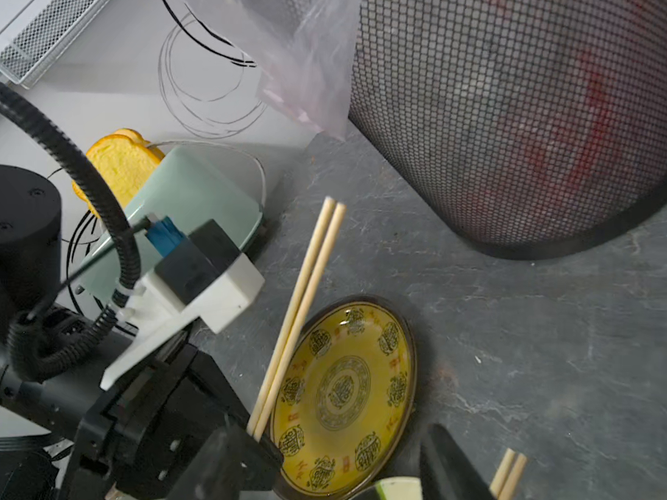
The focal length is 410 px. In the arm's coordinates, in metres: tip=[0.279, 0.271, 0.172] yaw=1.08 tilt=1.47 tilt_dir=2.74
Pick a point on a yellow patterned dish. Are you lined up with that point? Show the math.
Yellow patterned dish: at (349, 385)
Going straight down, the gripper lands: below the picture
Error right in the picture ≈ -0.107 m
Error up in the picture ≈ 0.141 m
Picture right, in the arm's axes = (cos(yaw), sin(yaw)) = (cos(1.08), sin(1.08)) = (0.471, 0.882)
Picture up, in the arm's axes = (-sin(yaw), cos(yaw)) = (-0.882, 0.471)
Move = error right · picture right + error up · picture up = -0.107 · (0.471, 0.882) + 0.141 · (-0.882, 0.471) = (-0.175, -0.028) m
New position = tip + move = (0.279, 0.271) + (-0.175, -0.028) = (0.104, 0.243) m
Distance to move = √((-0.175)² + (-0.028)²) = 0.177 m
Lined up (within 0.02 m)? 0.177 ≥ 0.02, so no
